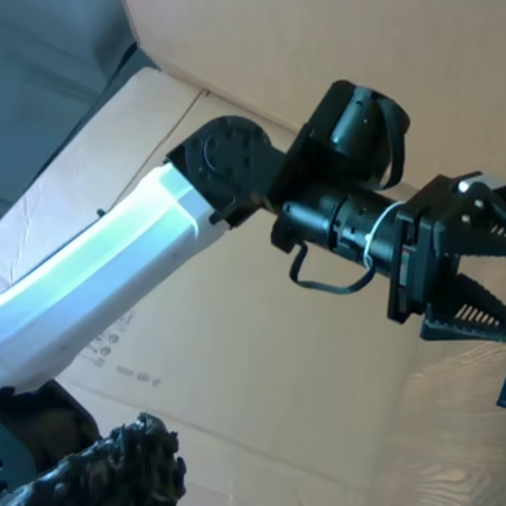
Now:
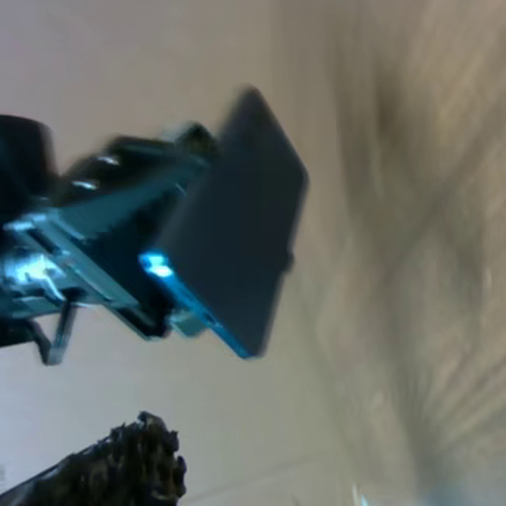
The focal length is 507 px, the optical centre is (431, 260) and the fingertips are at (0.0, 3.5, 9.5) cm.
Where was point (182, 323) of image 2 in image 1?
[429, 327]
